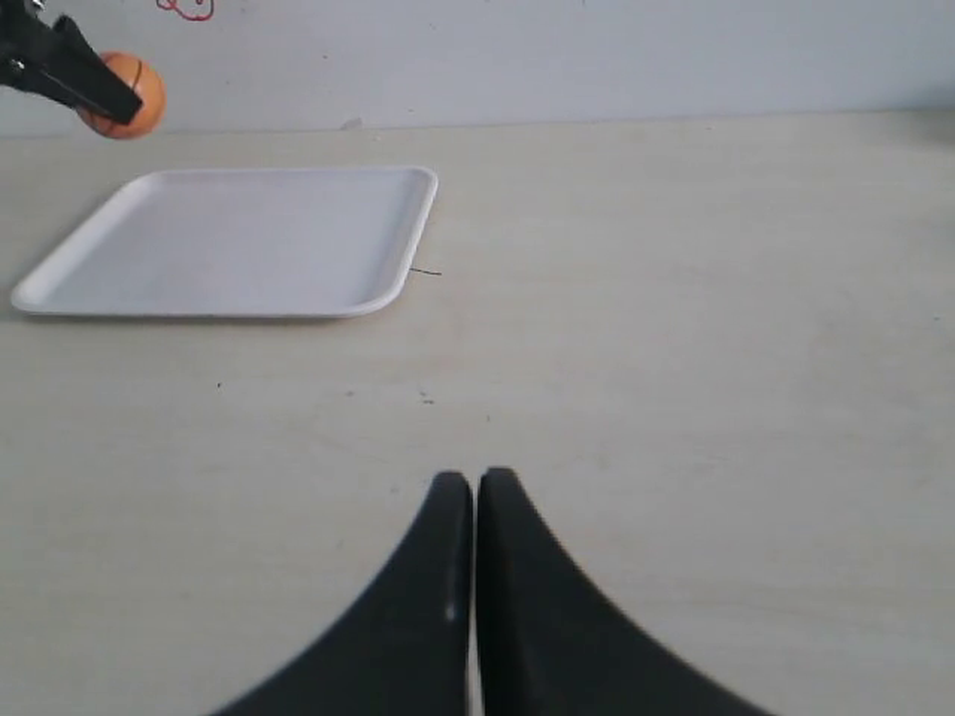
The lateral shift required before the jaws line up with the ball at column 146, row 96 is nineteen centimetres left.
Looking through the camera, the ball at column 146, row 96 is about forty-five centimetres away.
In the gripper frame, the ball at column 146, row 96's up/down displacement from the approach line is five centimetres up.
